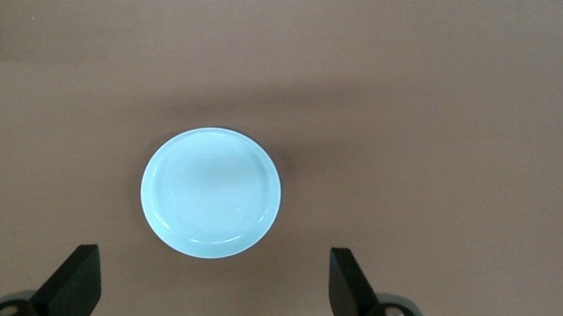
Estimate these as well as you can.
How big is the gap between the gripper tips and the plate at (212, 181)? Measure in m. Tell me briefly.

The distance separating the plate at (212, 181) from the fingertips is 0.364m.

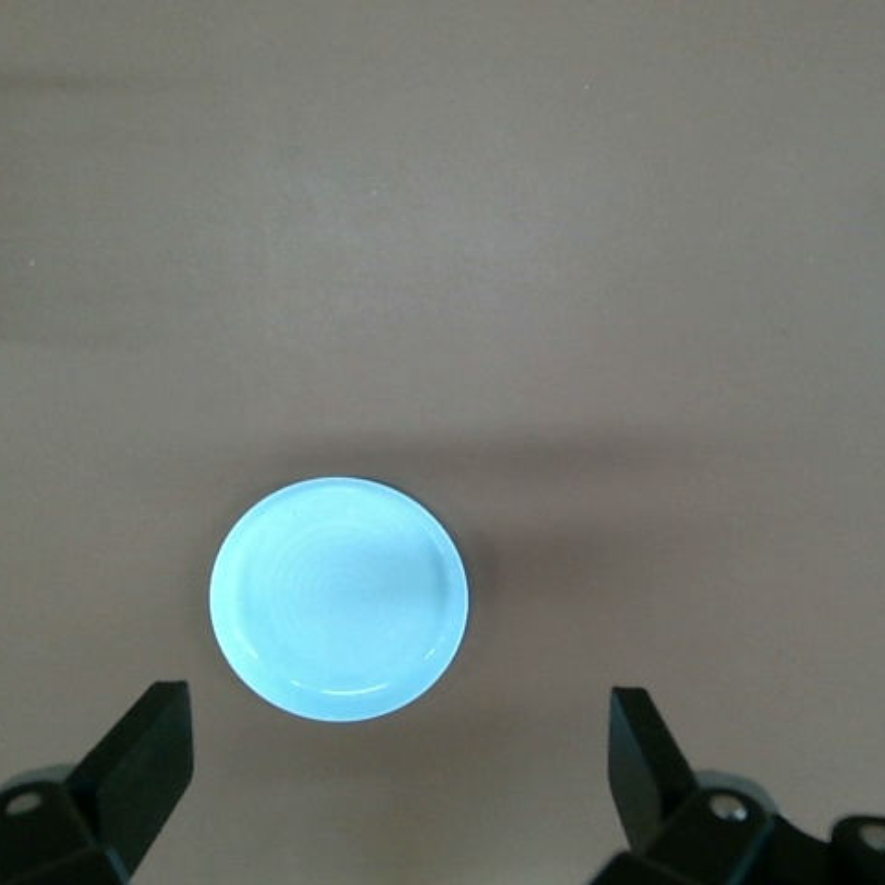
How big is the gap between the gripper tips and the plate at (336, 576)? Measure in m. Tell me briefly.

The distance separating the plate at (336, 576) from the fingertips is 0.365m.

